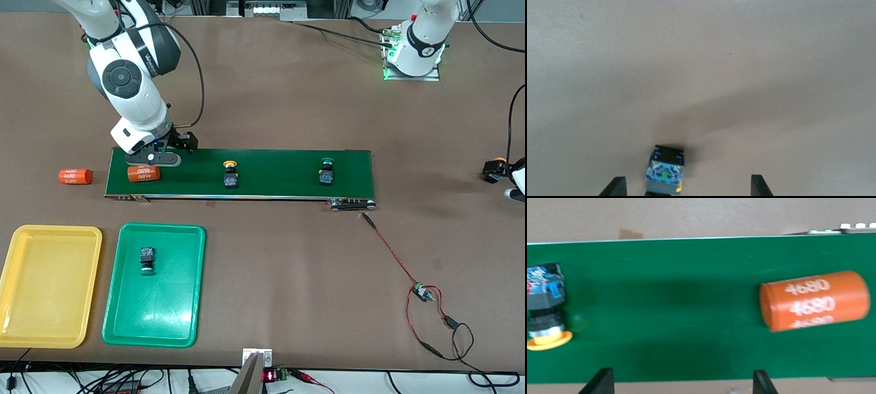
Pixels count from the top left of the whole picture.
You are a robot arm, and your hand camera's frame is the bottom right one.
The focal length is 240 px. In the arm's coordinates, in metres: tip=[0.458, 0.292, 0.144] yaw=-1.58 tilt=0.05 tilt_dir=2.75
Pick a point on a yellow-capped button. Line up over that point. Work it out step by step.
Yellow-capped button: at (538, 304)
Going straight down, the gripper lands at: (691, 334)
Offset right in the picture: about -0.136 m
Offset up in the picture: about 0.039 m
Picture right, in the arm's axes = (cos(yaw), sin(yaw)) = (cos(-1.58), sin(-1.58)) = (-0.009, -1.000)
Picture up, in the arm's axes = (-sin(yaw), cos(yaw)) = (1.000, -0.009)
Move = offset right * picture right + offset up * picture up = -0.136 * (-0.009, -1.000) + 0.039 * (1.000, -0.009) = (0.040, 0.136) m
New position = tip + move = (0.458, 0.292) + (0.040, 0.136) = (0.498, 0.428) m
Length of the move = sqrt(0.040^2 + 0.136^2) = 0.142 m
Already lined up (within 0.02 m)? 0.142 >= 0.02, so no
